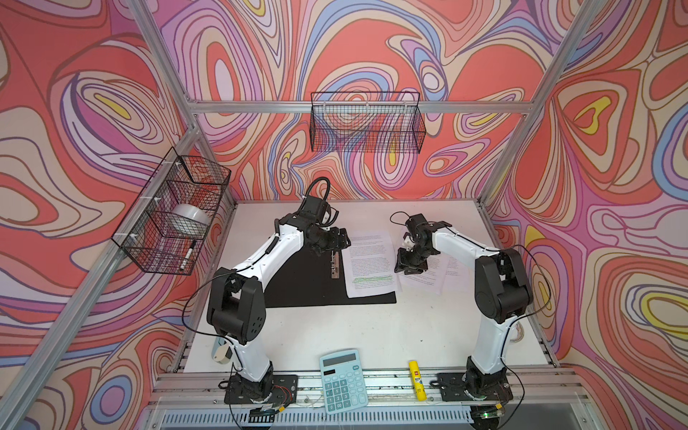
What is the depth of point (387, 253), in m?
1.048
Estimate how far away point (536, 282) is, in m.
0.915
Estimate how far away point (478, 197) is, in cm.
127.6
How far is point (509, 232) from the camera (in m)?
1.087
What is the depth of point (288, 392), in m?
0.732
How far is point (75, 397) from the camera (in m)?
0.533
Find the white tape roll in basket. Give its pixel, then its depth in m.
(187, 213), 0.747 m
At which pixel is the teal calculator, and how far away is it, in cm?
(342, 375), 75.0 cm
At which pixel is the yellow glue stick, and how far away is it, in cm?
(421, 395), 72.4 cm
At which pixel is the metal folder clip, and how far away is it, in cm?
(334, 262), 100.5 cm
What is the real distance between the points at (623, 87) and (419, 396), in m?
0.938
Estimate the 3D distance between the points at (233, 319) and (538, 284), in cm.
97.9
